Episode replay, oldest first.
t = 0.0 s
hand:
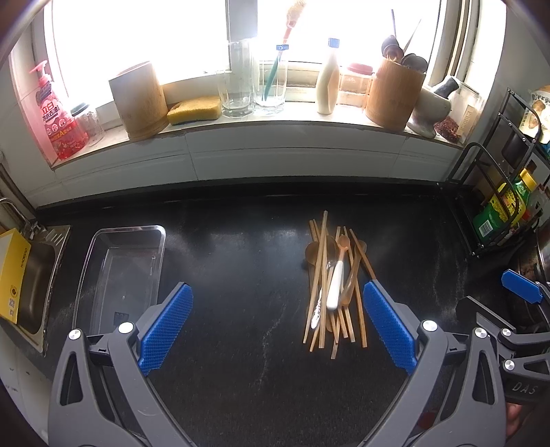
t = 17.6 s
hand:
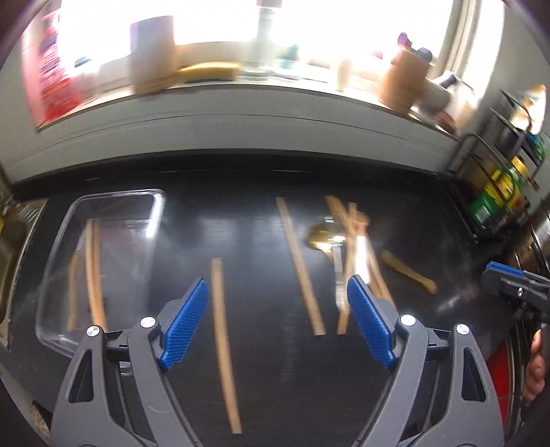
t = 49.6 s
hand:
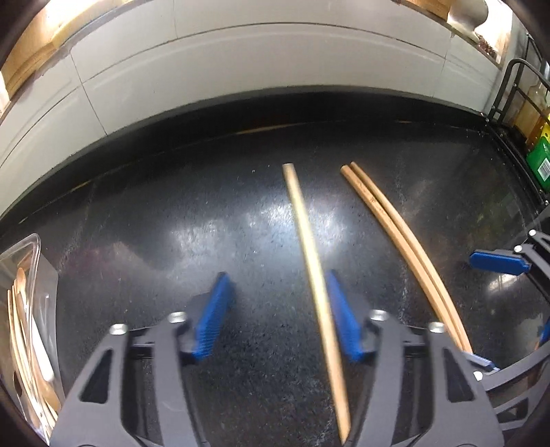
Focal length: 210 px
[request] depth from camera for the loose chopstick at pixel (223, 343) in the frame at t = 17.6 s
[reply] 222 millimetres
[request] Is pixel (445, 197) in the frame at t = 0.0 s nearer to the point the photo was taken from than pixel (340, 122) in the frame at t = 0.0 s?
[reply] no
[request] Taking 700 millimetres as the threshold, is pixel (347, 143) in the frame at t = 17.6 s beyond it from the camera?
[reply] no
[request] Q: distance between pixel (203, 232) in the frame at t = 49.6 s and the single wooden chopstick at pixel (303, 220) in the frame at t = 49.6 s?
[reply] 72 millimetres
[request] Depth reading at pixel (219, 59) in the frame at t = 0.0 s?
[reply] 306 millimetres
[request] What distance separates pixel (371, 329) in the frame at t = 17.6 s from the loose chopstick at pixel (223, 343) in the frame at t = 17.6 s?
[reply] 203 millimetres
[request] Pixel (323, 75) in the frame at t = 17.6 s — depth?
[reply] 361 millimetres
